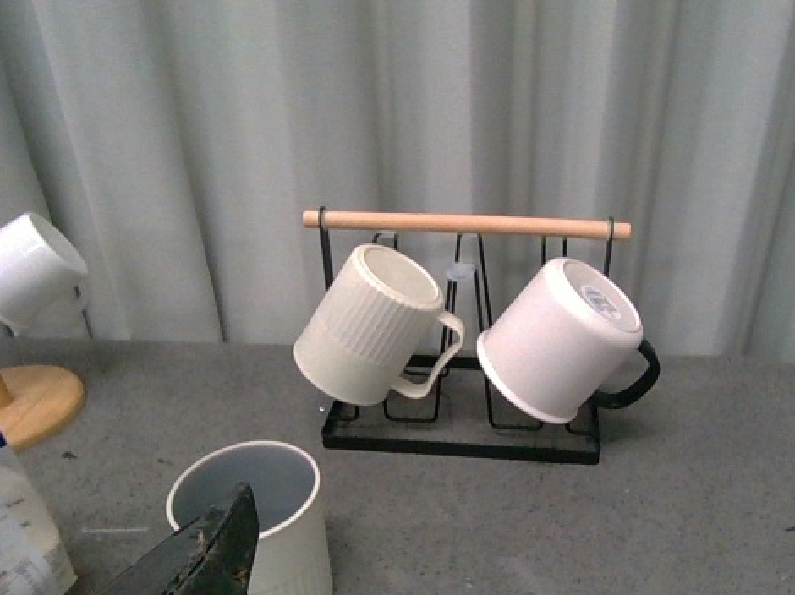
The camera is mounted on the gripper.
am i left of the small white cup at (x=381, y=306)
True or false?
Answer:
False.
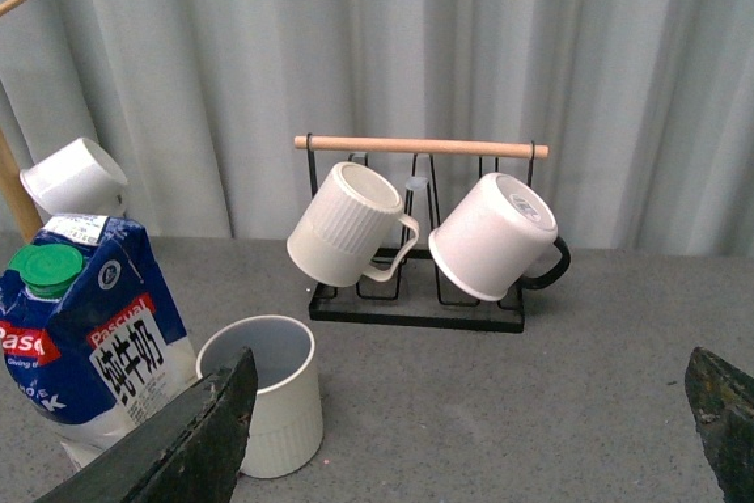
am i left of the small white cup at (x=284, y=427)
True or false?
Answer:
False.
